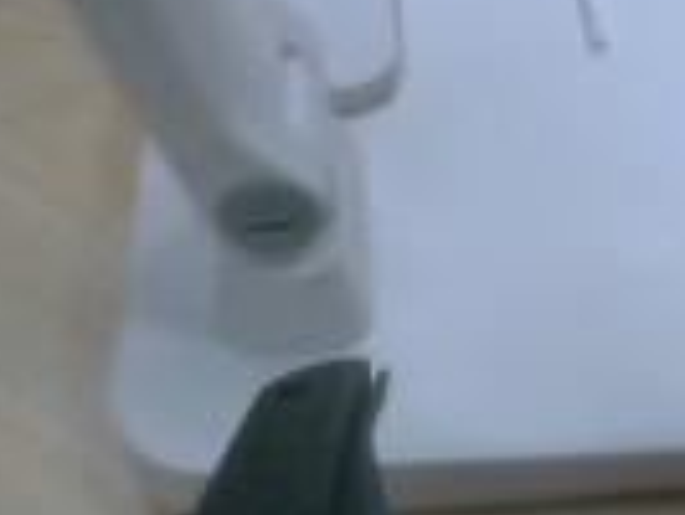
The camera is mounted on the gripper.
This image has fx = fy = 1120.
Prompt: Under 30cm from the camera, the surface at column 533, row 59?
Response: yes

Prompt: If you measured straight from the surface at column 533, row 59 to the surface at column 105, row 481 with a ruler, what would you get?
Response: 10.9cm

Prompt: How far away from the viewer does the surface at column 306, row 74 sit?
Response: 15.9cm

